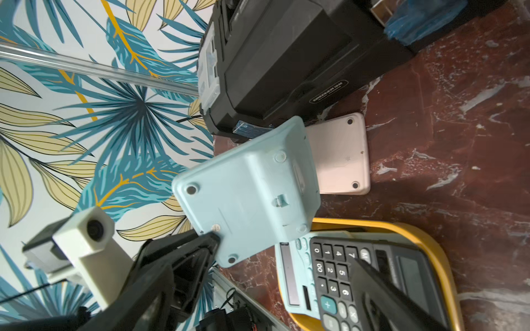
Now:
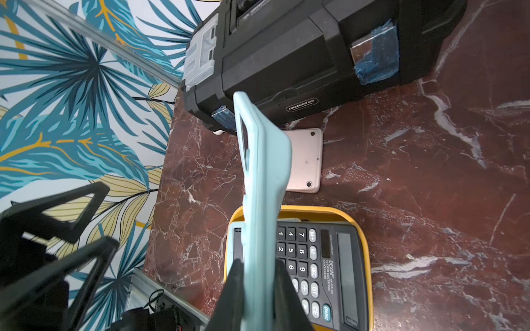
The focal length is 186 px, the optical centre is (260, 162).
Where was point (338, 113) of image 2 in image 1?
[381, 85]
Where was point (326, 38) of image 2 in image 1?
[329, 12]
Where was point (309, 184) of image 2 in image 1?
[355, 185]
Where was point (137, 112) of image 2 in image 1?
[183, 132]
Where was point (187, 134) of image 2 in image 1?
[227, 143]
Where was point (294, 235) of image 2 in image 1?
[343, 255]
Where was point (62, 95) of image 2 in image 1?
[126, 139]
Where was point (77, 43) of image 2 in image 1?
[125, 92]
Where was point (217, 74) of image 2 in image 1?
[223, 93]
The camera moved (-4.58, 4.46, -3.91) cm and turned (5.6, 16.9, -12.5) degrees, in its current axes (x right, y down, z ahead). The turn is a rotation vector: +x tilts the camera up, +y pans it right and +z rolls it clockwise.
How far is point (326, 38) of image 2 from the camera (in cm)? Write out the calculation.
In image 1: (329, 12)
Lens distortion: small, but non-square pixels can throw off triangulation
Estimated depth ≈ 21.4 cm
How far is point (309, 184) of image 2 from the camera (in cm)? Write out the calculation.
In image 1: (355, 185)
Lens distortion: small
With the camera's turn undone = (355, 185) rotated by (-5.6, -16.9, 12.5) degrees = (287, 214)
Disparity in y = 214 - 184 = 30 px
Pixels from centre = 214 - 162 = 52 px
Depth = (focal length · move down - pixels from centre · move ahead) / disparity = (186 · 4.46 - 52 · (-3.91)) / 30 = (829.56 - (-203.32)) / 30 = 1032.88 / 30 = 34.4 cm
